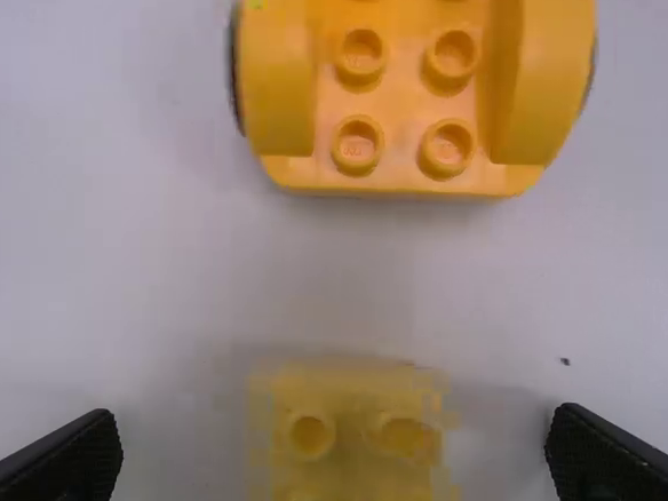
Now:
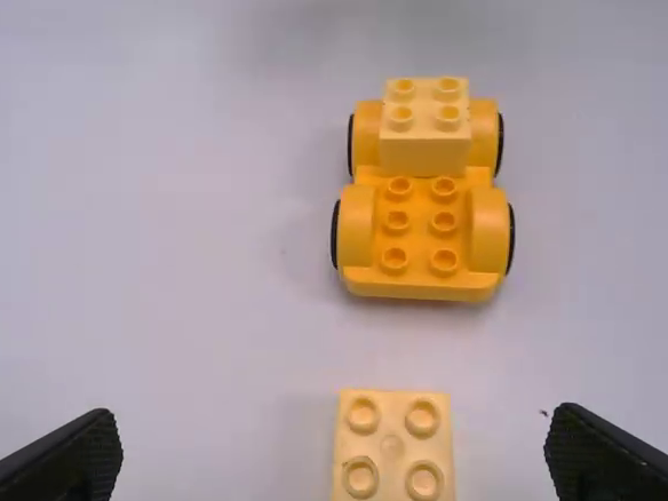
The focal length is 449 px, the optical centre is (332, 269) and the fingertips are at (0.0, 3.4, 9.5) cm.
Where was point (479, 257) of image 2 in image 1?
[513, 140]
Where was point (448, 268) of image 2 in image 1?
[454, 158]
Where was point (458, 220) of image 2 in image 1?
[481, 51]
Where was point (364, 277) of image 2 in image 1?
[300, 177]
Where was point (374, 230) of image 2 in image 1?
[316, 75]
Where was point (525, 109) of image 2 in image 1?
out of view
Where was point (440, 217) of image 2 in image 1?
[447, 44]
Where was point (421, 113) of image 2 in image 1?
out of view
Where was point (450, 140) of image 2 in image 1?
out of view
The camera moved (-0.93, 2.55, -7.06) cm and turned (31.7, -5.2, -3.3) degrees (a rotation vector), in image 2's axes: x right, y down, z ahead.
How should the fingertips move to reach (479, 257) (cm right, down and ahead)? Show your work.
Same point in image 1: (513, 140)
Lens distortion: small
Without the rotation = (513, 140) rotated by (-31.7, 5.2, 3.3) degrees = (564, 408)
Shift in y = 408 - 257 = 151 px
Pixels from centre = 408 - 269 = 139 px
Depth = (focal length * move down - pixels from centre * move ahead) / shift = (449 * 2.55 - 139 * (-7.06)) / 151 = (1144.95 - (-981.34)) / 151 = 2126.29 / 151 = 14.1 cm
Right of the camera = (x - centre x) * depth / focal length = (479 - 332) * 14.1 / 449 = 4.6 cm
Down from the camera = (y - centre y) * depth / focal length = (257 - 269) * 14.1 / 449 = -0.4 cm
Offset = (right, down, depth) - fingertips = (4.6, -0.4, 14.1) - (0.0, 3.4, 9.5) = (4.6, -3.8, 4.6) cm
Between the fingers? no
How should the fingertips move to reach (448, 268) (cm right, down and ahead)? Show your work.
Same point in image 1: (454, 158)
Lens distortion: small
Without the rotation = (454, 158) rotated by (-31.7, 5.2, 3.3) degrees = (503, 423)
Shift in y = 423 - 268 = 155 px
Pixels from centre = 423 - 269 = 154 px
Depth = (focal length * move down - pixels from centre * move ahead) / shift = (449 * 2.55 - 154 * (-7.06)) / 155 = (1144.95 - (-1087.24)) / 155 = 2232.19 / 155 = 14.4 cm
Right of the camera = (x - centre x) * depth / focal length = (448 - 332) * 14.4 / 449 = 3.7 cm
Down from the camera = (y - centre y) * depth / focal length = (268 - 269) * 14.4 / 449 = 0.0 cm
Offset = (right, down, depth) - fingertips = (3.7, 0.0, 14.4) - (0.0, 3.4, 9.5) = (3.7, -3.4, 4.9) cm
Between the fingers? no
